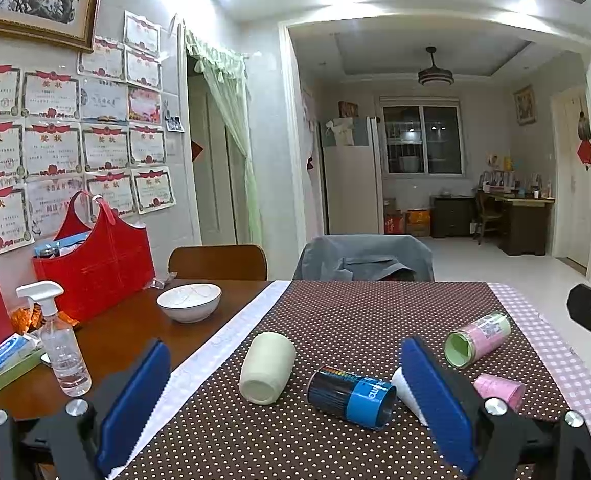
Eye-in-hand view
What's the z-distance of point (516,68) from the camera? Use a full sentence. The distance from the camera to point (516,68) is 3.090 meters.
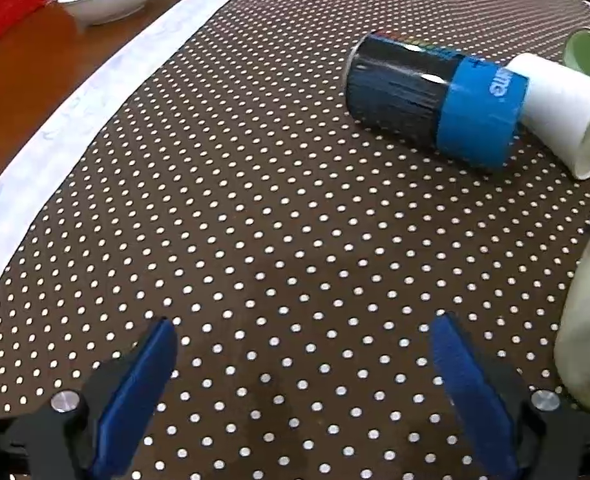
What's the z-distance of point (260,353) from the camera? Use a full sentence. The distance from the camera to point (260,353) is 0.172 meters.
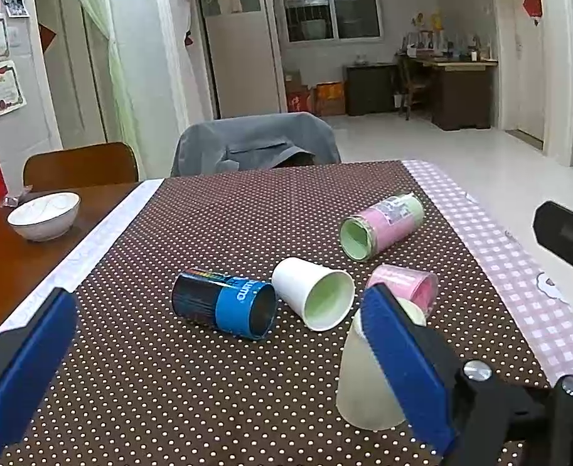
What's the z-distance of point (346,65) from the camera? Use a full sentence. The distance from the camera to point (346,65) is 4.876 meters.
